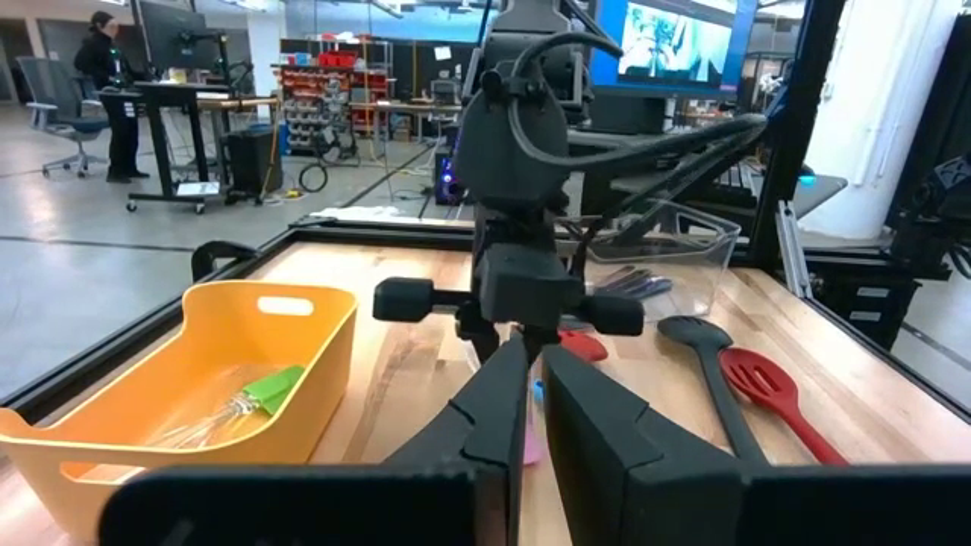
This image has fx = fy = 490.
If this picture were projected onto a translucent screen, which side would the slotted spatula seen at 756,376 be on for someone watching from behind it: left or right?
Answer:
left
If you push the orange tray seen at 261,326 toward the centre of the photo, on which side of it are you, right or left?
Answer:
left
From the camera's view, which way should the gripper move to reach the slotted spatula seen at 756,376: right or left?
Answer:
right
